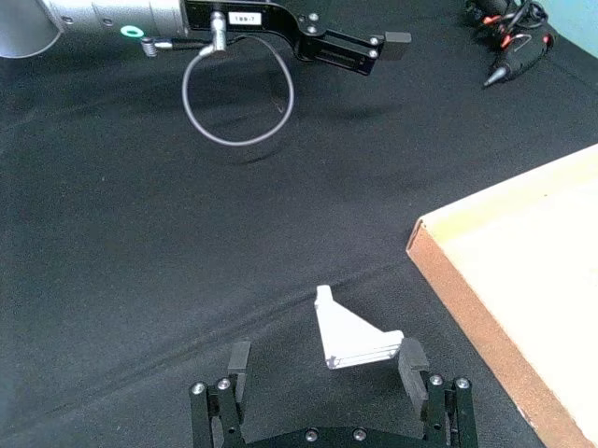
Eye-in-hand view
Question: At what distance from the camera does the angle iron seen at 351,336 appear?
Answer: 193 mm

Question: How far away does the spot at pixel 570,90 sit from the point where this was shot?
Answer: 370 mm

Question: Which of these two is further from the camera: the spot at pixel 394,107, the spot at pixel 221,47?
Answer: the spot at pixel 394,107

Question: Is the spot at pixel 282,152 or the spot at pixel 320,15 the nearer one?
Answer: the spot at pixel 320,15

